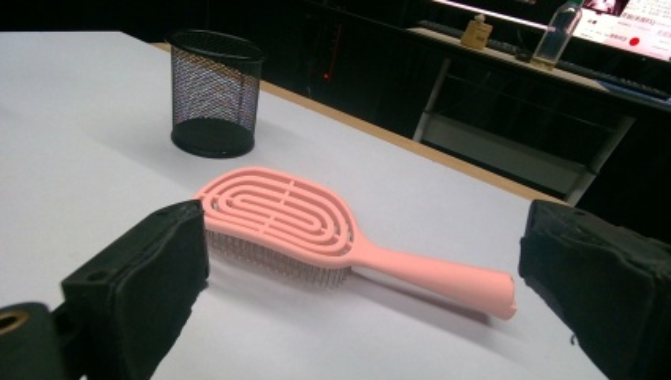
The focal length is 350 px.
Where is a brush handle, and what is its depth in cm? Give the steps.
Pixel: (478, 287)
Endpoints: (356, 243), (514, 299)
Apparent span = sqrt((514 - 356)^2 + (299 - 243)^2) = 168 px
True span ≈ 10.3 cm
Distance from the camera = focal length * true span / apparent span = 350 * 10.3 / 168 = 21.5 cm
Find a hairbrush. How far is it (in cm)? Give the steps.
Pixel: (280, 224)
Endpoints: (197, 195), (513, 298)
Apparent span = sqrt((513 - 197)^2 + (298 - 195)^2) = 332 px
True span ≈ 21.2 cm
Distance from the camera = focal length * true span / apparent span = 350 * 21.2 / 332 = 22.3 cm
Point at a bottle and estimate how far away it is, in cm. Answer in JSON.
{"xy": [565, 19], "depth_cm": 107.7}
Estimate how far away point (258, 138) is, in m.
0.39
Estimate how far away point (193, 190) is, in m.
0.28
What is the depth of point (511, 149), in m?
1.62
